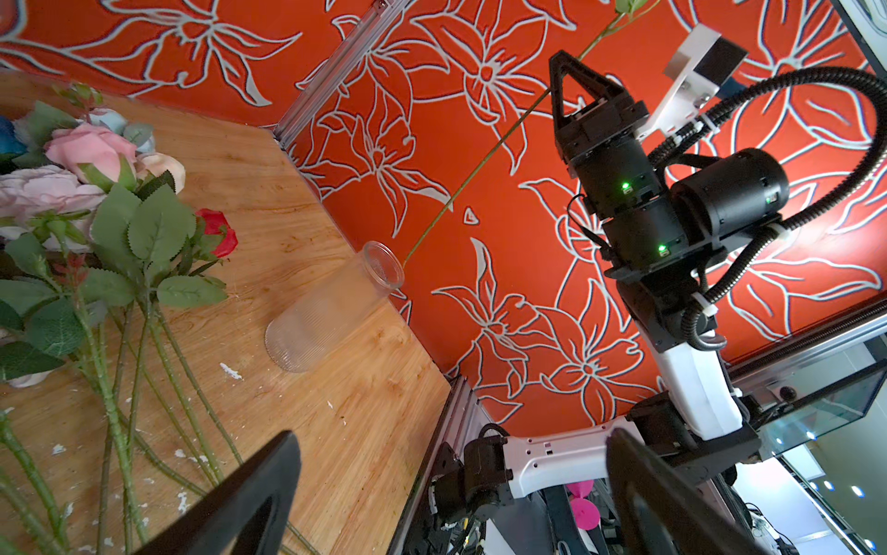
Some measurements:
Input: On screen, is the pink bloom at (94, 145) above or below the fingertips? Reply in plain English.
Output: In the photo, the pink bloom at (94, 145) is above the fingertips.
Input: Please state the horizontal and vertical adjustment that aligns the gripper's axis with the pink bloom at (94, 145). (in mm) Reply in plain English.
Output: In the tool frame, pointing the fingers straight at the pink bloom at (94, 145) calls for a shift of 326 mm left and 53 mm up.
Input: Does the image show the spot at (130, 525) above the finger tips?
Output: No.
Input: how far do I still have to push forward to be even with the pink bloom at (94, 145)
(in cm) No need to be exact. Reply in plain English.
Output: To be level with the pink bloom at (94, 145), the gripper must still advance 25 cm.
